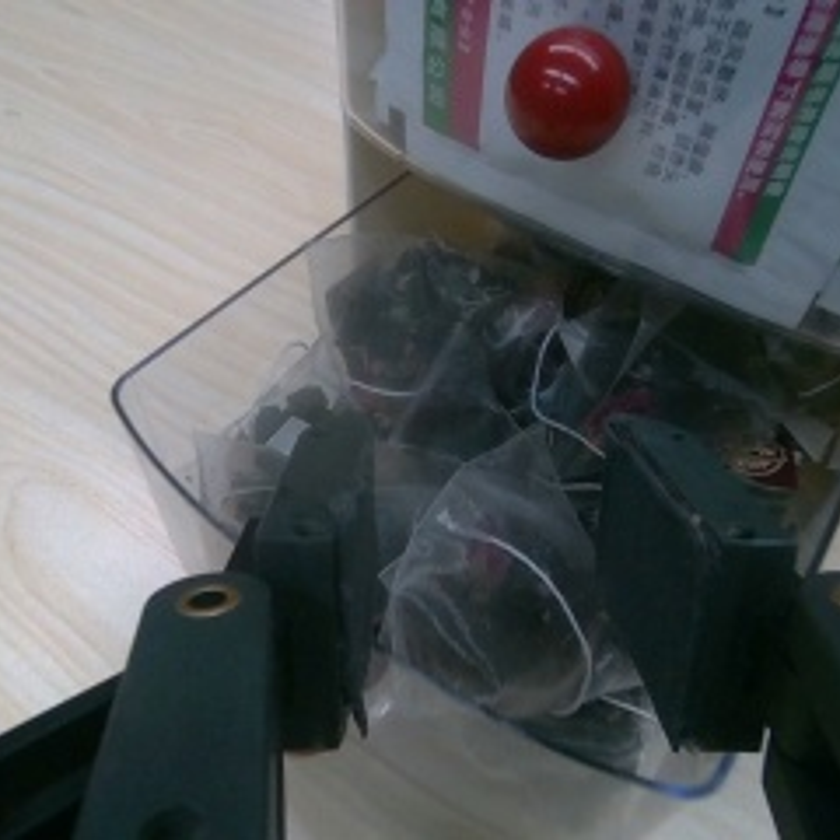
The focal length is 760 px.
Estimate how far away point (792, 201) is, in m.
0.107
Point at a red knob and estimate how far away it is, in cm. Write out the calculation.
Position in the image: (565, 99)
Endpoints: (509, 94), (628, 94)
Size in the image = 628 − 509 = 119 px
Real size ≈ 1.6 cm
Distance from the camera = focal length × real size ÷ size in the image = 760 × 1.6 ÷ 119 = 10.2 cm
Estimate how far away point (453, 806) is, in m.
0.174
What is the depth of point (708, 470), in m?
0.084
